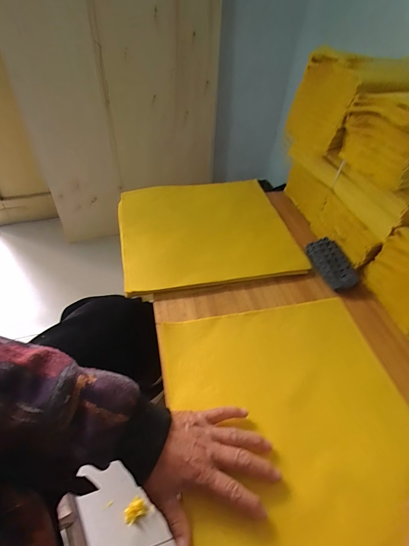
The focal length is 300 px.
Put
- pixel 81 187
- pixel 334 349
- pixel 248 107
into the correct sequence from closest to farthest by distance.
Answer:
pixel 334 349
pixel 81 187
pixel 248 107

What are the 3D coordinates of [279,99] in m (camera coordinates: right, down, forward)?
(0.310, -0.712, 1.215)

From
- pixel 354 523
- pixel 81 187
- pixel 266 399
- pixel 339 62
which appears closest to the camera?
pixel 354 523

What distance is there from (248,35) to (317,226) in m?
0.814

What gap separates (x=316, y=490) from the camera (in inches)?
12.55

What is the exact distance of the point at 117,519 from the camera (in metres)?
0.646

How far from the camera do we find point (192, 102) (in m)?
1.058

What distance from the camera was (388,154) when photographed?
0.415 m

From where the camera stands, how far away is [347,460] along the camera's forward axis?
1.115 feet

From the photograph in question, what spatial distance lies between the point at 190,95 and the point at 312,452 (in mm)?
1090

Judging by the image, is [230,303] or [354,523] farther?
[230,303]

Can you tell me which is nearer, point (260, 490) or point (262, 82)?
point (260, 490)

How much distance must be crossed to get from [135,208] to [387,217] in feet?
1.475

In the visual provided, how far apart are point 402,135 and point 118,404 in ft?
1.542

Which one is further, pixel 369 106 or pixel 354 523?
pixel 369 106

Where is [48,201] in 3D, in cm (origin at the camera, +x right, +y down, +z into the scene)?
(-61.0, -27.9, 116.0)

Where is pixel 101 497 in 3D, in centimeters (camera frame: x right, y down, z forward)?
(-23.3, 50.3, 66.5)

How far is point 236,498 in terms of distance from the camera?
11.26 inches

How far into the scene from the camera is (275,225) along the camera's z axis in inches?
23.63

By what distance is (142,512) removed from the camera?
647 mm

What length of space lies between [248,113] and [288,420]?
118.8 centimetres

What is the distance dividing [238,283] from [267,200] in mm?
236

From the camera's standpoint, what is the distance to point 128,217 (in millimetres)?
586
